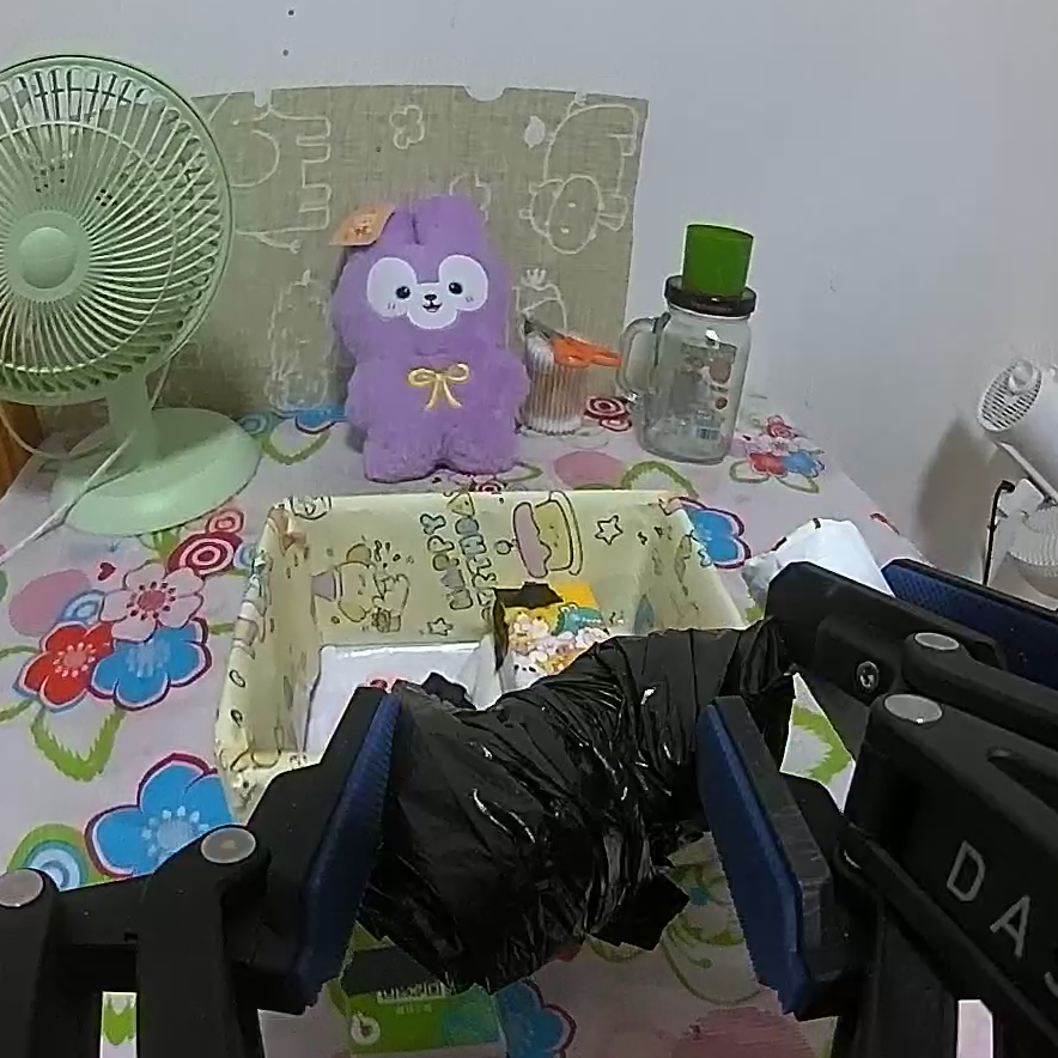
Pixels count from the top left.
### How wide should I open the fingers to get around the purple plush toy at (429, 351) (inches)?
Approx. 5.1 inches

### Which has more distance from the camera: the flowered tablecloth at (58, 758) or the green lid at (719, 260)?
The green lid

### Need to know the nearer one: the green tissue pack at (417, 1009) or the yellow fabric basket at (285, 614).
The green tissue pack

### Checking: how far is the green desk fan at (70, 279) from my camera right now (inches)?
Approx. 12.8 inches

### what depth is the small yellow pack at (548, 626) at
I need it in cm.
Approx. 33.1 centimeters

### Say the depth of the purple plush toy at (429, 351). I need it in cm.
Approx. 51.4 centimeters

